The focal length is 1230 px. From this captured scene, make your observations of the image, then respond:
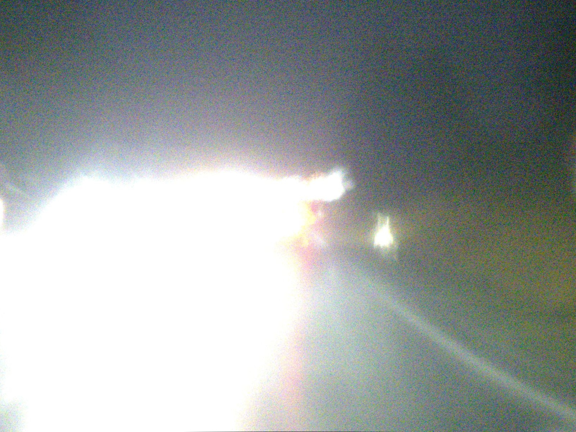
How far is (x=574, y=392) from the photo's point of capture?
10.7 meters

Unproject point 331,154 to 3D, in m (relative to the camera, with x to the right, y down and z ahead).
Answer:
(2.70, -3.83, 77.14)

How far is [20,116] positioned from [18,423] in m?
28.0

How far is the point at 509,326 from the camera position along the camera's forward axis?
1490cm

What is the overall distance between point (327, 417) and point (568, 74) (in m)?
6.59

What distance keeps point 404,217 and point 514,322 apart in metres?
14.4

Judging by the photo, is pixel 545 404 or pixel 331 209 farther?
pixel 331 209

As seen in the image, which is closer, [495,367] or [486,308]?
[495,367]

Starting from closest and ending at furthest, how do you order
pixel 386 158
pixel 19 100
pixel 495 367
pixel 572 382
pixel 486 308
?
pixel 572 382 → pixel 495 367 → pixel 486 308 → pixel 19 100 → pixel 386 158

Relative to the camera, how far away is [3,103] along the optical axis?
35.8 metres

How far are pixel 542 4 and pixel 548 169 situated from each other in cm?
184

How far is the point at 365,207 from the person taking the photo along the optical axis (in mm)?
77222

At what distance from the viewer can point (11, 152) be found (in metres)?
36.0

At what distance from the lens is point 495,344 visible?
13855mm

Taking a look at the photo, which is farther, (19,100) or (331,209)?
(331,209)

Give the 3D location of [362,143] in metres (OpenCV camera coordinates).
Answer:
(4.66, -4.54, 77.10)

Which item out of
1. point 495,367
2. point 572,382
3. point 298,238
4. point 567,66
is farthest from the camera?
point 298,238

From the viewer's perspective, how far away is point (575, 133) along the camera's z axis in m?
13.8

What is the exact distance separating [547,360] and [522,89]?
10.5ft

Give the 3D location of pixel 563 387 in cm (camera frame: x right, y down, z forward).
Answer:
(242, 149, 1083)

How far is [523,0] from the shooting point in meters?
13.6

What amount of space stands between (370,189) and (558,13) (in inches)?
2498

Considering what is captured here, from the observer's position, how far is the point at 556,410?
931cm
